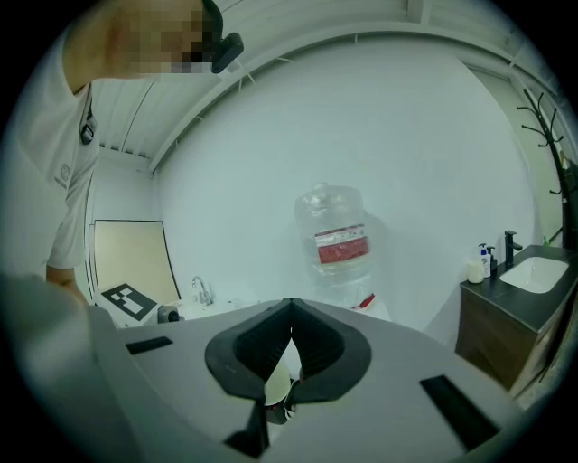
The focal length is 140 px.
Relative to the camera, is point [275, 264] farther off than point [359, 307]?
Yes.
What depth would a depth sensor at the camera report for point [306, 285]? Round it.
Approx. 68cm.
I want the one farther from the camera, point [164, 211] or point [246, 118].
Point [164, 211].
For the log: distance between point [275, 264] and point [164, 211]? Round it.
Approx. 175cm.
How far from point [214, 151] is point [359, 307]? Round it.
Approx. 143cm.
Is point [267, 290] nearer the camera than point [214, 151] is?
Yes.
